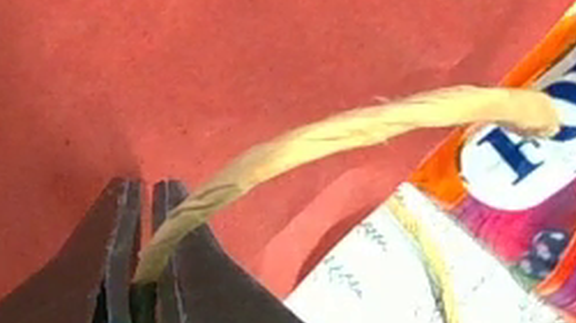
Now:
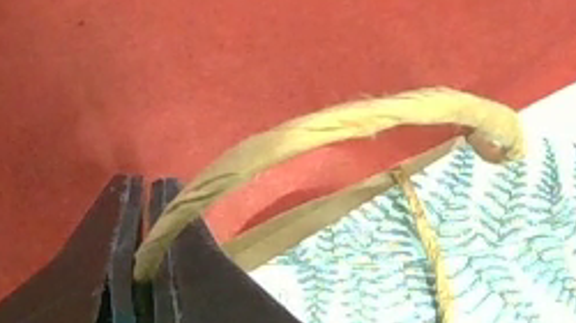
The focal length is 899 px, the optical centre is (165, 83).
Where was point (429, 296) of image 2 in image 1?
hidden
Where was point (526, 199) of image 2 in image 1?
hidden
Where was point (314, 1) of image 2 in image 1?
out of view
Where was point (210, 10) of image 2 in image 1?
out of view
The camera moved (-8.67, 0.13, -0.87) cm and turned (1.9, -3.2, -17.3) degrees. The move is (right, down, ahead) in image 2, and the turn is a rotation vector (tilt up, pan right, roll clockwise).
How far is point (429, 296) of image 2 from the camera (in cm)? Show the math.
Same point in image 1: hidden, so can't triangulate
Depth ≈ 33.2 cm
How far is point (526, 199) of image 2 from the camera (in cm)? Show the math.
Same point in image 1: hidden, so can't triangulate
Depth ≈ 34.0 cm
